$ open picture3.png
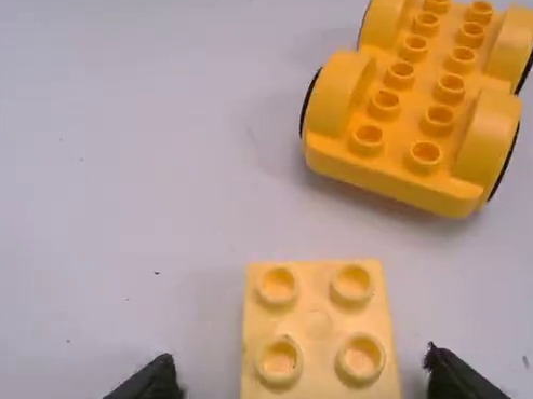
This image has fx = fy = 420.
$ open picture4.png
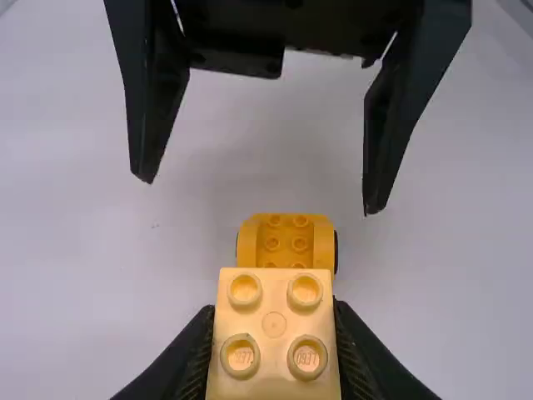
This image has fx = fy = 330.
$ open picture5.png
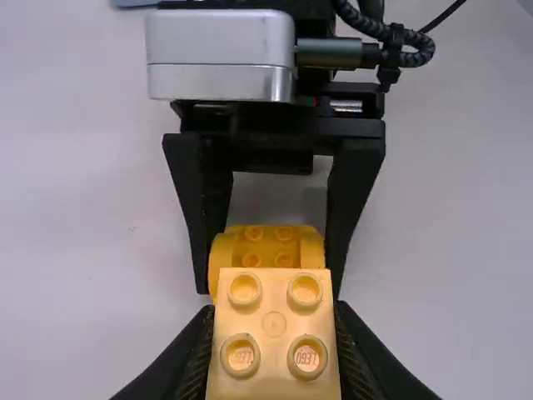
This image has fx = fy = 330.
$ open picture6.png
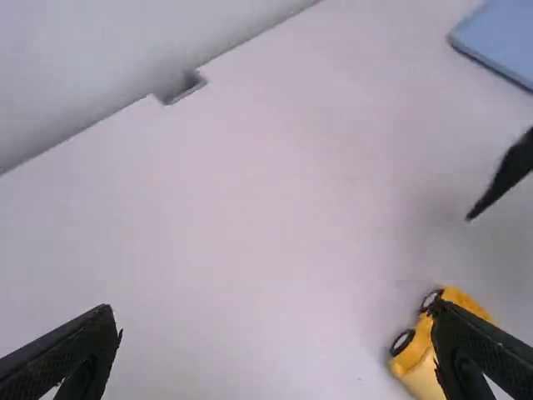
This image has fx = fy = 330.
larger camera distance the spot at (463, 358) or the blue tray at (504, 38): the blue tray at (504, 38)
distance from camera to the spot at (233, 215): 324 millimetres
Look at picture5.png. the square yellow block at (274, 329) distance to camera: 85 millimetres
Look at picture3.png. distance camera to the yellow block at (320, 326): 88 millimetres
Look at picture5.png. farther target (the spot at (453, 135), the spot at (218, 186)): the spot at (453, 135)
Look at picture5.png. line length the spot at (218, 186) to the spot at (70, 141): 170 millimetres
